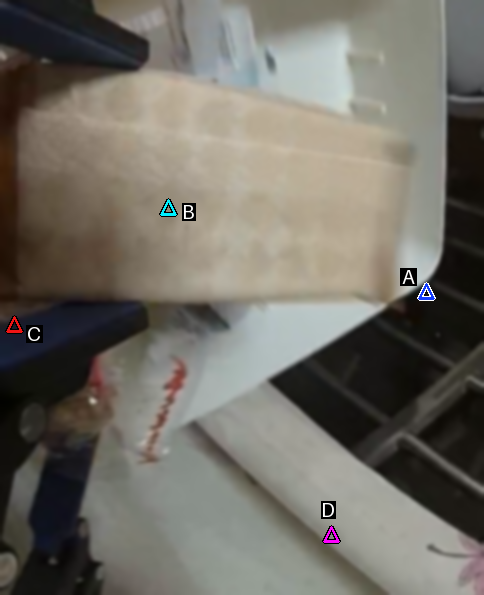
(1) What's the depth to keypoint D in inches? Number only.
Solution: 10.9
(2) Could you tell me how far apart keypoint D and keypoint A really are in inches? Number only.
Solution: 20.7
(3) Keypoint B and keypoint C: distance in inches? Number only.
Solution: 1.7
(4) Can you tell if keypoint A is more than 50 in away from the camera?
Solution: No.
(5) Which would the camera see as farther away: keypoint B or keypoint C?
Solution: keypoint B
